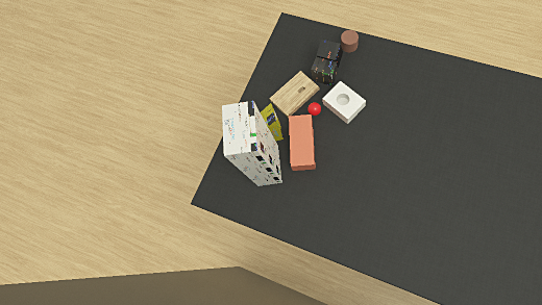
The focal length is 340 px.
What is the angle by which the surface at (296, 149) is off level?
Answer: 0°
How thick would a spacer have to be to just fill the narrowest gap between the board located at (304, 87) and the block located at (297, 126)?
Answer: 1.5 cm
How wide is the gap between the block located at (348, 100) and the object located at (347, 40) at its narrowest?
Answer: 10.1 cm
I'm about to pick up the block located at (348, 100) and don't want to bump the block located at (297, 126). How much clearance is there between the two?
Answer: 5.0 cm
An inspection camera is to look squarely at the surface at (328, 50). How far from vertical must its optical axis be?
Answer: 19°
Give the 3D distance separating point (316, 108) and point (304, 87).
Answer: 7.2 cm
